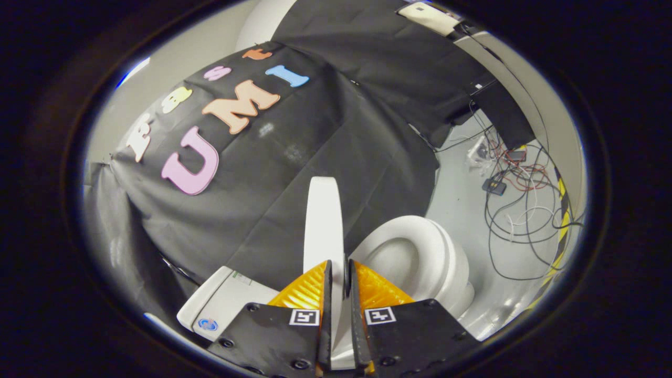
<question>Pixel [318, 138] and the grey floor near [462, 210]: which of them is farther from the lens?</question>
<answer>pixel [318, 138]</answer>
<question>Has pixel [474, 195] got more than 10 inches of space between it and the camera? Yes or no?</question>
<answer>yes</answer>
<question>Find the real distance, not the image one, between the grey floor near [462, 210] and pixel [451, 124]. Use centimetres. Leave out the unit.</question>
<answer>84.0</answer>
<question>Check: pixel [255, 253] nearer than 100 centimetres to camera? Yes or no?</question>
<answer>yes</answer>
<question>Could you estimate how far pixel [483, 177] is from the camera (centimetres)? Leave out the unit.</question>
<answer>52.4</answer>
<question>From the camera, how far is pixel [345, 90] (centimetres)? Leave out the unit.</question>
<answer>90.3</answer>
